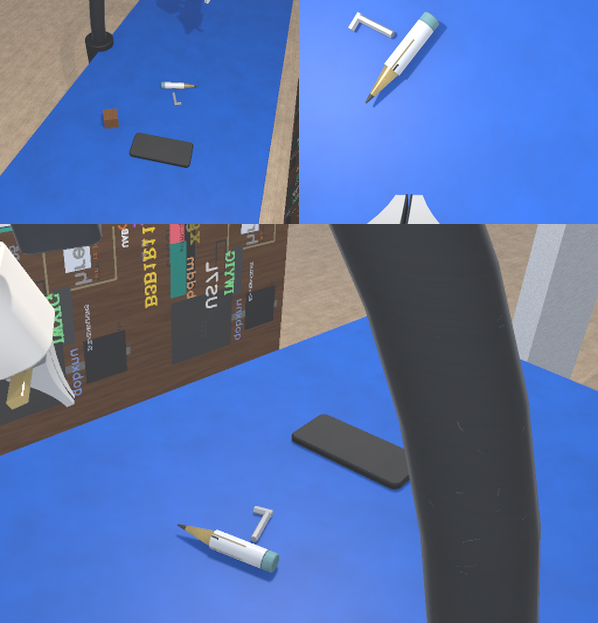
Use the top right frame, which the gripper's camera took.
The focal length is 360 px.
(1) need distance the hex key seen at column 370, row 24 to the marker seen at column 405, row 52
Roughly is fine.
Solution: ~2 inches
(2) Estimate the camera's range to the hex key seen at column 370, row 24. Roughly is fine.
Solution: Somewhere near 13 inches.
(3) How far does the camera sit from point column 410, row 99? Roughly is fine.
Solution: Maybe 13 inches.
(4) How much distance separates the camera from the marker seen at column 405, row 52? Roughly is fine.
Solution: Around 13 inches.
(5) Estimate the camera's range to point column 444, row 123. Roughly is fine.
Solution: 13 inches or so.
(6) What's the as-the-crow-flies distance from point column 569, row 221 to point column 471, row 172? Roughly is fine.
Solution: Roughly 3 inches.
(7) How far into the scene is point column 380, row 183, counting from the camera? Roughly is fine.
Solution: It's about 13 inches away.
